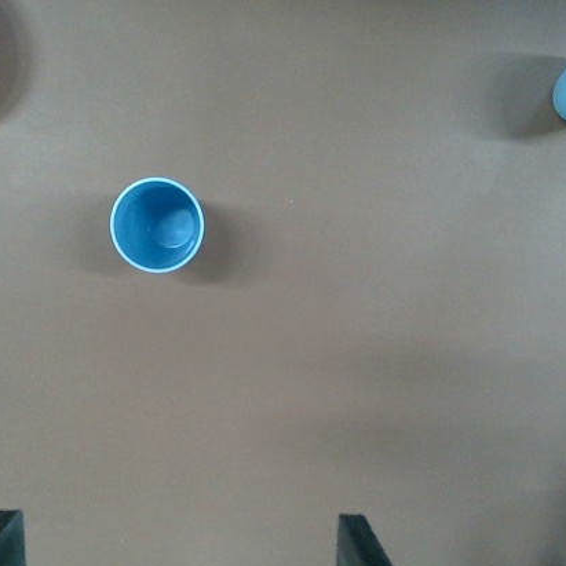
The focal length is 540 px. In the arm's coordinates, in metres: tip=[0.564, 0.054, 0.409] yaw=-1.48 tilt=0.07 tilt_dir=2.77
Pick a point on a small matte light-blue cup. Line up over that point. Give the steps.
Small matte light-blue cup: pixel (157, 221)
Spot straight below the gripper: (219, 319)
Offset right in the picture ~ -0.062 m
Offset up in the picture ~ 0.104 m
Picture right, in the arm's axes = (cos(yaw), sin(yaw)) = (cos(-1.48), sin(-1.48)) = (0.091, -0.996)
Picture up, in the arm's axes = (-sin(yaw), cos(yaw)) = (0.996, 0.091)
Move = offset right * picture right + offset up * picture up = -0.062 * (0.091, -0.996) + 0.104 * (0.996, 0.091) = (0.098, 0.071) m
Goal = tip + move = (0.564, 0.054) + (0.098, 0.071) = (0.662, 0.125) m
Length of the move = sqrt(0.098**2 + 0.071**2) = 0.121 m
Lined up before moving (within 0.02 m)? 0.121 >= 0.02, so no
